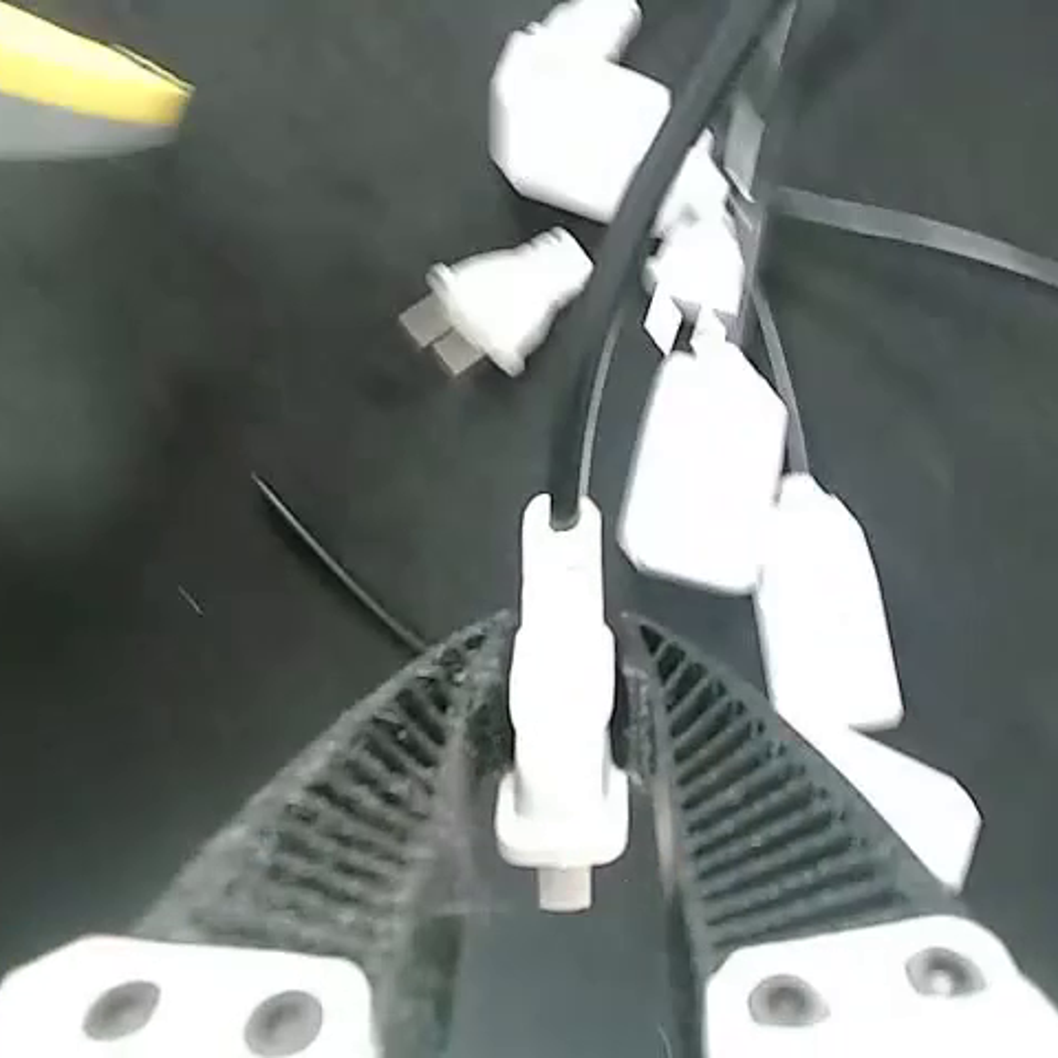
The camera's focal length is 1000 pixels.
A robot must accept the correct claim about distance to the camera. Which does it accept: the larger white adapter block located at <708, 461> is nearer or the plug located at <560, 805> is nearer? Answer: the plug is nearer
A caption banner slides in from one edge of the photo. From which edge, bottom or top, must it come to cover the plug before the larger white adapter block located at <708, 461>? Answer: bottom
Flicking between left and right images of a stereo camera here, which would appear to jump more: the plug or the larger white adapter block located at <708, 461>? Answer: the plug
